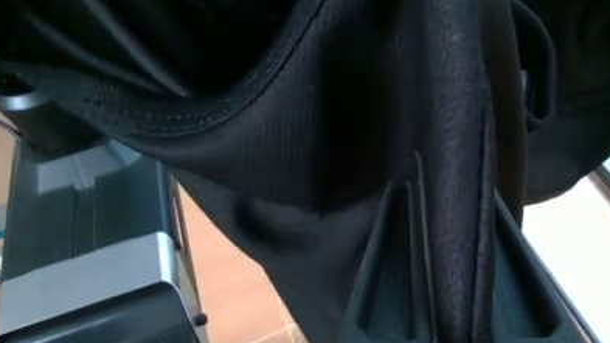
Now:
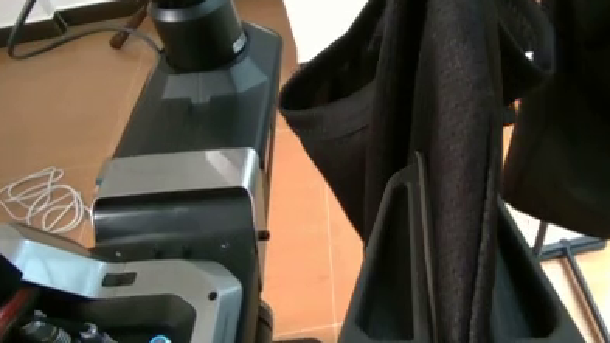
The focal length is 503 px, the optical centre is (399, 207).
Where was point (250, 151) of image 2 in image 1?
[160, 235]
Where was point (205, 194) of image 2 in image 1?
[124, 298]
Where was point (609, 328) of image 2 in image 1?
[546, 259]
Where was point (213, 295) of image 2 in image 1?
out of view
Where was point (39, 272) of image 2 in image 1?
out of view
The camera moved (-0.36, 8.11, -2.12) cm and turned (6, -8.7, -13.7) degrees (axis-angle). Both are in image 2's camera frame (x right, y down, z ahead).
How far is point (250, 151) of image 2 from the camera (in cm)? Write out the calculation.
Match in image 1: (160, 235)
Lens distortion: small
Corrected for the turn = (160, 235) rotated by (-6, 8.7, 13.7) degrees = (240, 239)
Disparity in y = 239 - 151 = 88 px
Pixels from centre = 239 - 207 = 32 px
Depth = (focal length * move down - pixels from centre * move ahead) / disparity = (503 * 8.11 - 32 * (-2.12)) / 88 = (4079.33 - (-67.84)) / 88 = 4147.17 / 88 = 47.1 cm
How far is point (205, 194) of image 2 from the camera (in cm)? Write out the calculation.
Match in image 1: (124, 298)
Lens distortion: small
Corrected for the turn = (124, 298) rotated by (-6, 8.7, 13.7) degrees = (193, 289)
Disparity in y = 289 - 194 = 95 px
Pixels from centre = 289 - 207 = 82 px
Depth = (focal length * move down - pixels from centre * move ahead) / disparity = (503 * 8.11 - 82 * (-2.12)) / 95 = (4079.33 - (-173.84)) / 95 = 4253.17 / 95 = 44.8 cm
